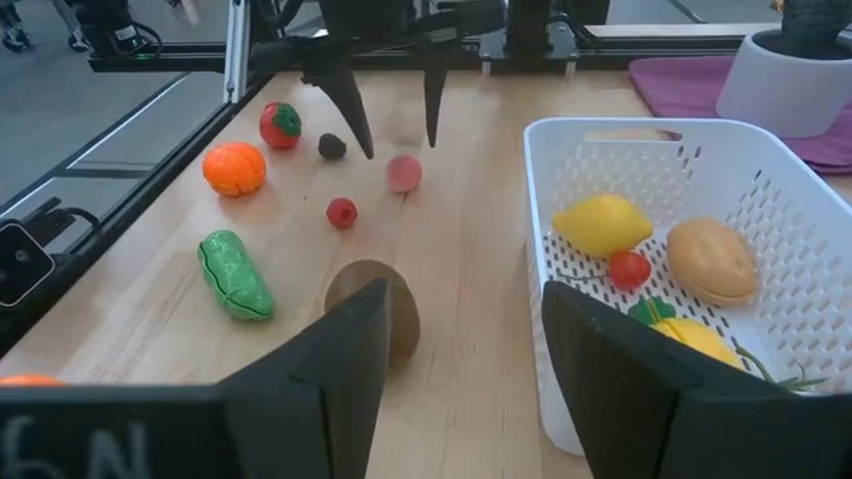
### How far apart sideways are the gripper tips and the lemon at pixel x=602, y=224, and in what direction?
Right: 10.7 centimetres.

### To get my fingers lined up with the basket at pixel x=696, y=166, which way and how far do I move sideways?
Right: 17.4 centimetres.

### From the fingertips, how far forward (along the gripper axis) is the lemon at pixel x=602, y=224?
17.5 centimetres.

### fingertips to the basket at pixel x=696, y=166, forward component along the tool axis only?
19.4 centimetres.

